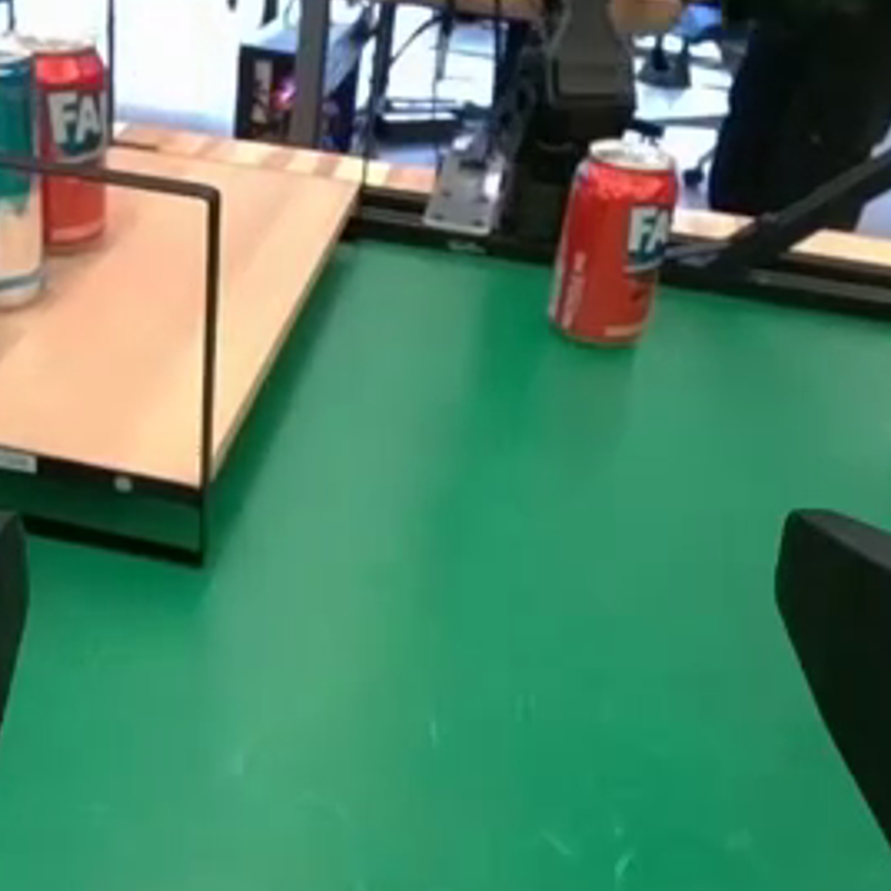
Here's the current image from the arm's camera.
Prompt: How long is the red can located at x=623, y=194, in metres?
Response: 0.124 metres

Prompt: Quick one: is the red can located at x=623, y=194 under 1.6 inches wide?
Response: No

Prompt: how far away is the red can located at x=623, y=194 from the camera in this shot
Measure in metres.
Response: 0.651 metres

